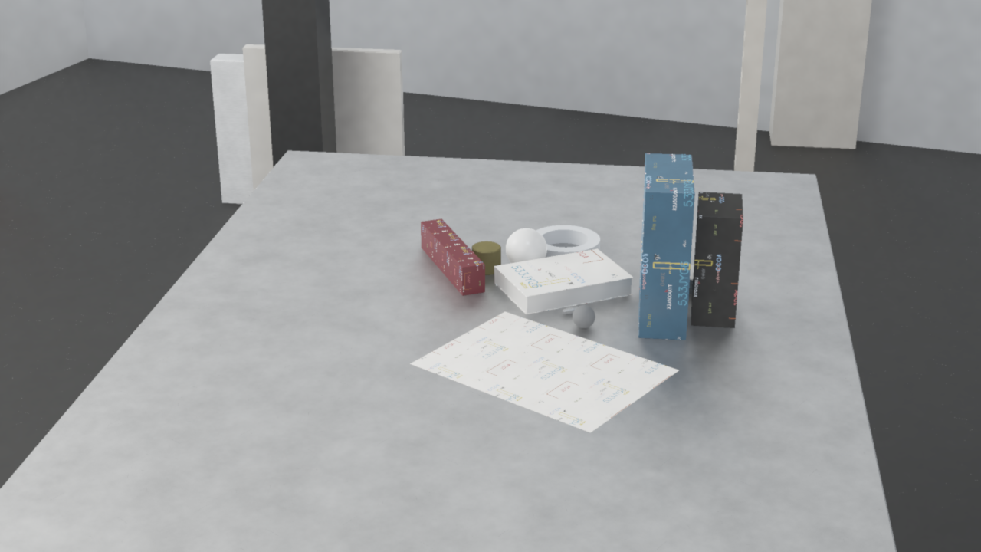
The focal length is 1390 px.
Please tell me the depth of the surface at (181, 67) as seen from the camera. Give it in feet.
19

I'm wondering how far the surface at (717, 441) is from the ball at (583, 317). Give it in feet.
1

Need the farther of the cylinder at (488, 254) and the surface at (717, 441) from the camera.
cylinder at (488, 254)

